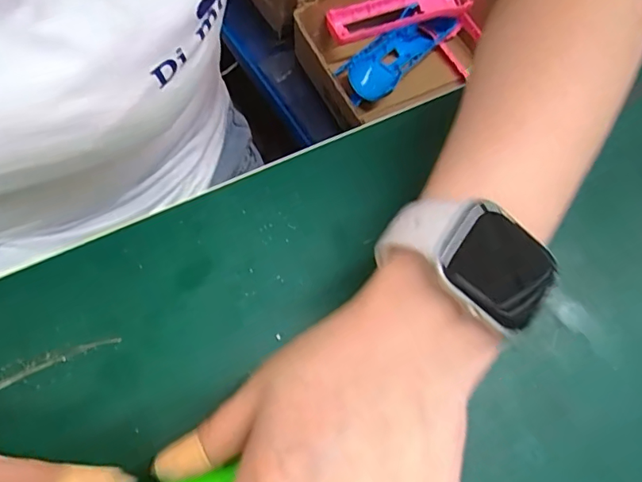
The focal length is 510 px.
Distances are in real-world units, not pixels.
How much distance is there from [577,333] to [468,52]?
1.324ft

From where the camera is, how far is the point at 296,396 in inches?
7.34

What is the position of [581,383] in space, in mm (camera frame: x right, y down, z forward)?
(139, 76, 281)

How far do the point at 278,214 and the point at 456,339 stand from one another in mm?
145

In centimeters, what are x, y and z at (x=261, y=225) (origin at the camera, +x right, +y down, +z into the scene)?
(-3.5, -0.9, 29.8)

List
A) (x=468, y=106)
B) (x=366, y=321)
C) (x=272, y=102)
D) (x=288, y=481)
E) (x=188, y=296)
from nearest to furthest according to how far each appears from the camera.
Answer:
(x=288, y=481), (x=366, y=321), (x=468, y=106), (x=188, y=296), (x=272, y=102)

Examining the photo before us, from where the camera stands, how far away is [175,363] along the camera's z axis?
263 mm

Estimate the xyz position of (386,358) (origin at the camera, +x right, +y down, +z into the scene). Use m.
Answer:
(0.024, 0.043, 0.188)

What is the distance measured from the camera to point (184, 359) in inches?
10.42

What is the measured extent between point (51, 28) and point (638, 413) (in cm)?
32.7

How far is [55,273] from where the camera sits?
270 millimetres

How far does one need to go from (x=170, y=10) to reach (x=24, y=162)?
86 mm

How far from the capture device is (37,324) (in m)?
0.259

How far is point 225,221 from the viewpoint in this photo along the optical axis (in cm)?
29.5

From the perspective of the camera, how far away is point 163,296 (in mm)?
275

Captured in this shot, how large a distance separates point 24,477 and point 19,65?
0.495 feet

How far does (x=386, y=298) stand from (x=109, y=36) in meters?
0.144

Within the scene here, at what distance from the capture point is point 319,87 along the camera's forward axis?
527mm

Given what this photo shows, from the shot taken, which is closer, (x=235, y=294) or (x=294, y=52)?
(x=235, y=294)

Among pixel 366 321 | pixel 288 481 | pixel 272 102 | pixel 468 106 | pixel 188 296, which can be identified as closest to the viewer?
pixel 288 481

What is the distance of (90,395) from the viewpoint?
0.252 meters

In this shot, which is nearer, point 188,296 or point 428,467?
point 428,467

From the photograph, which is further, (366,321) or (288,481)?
(366,321)
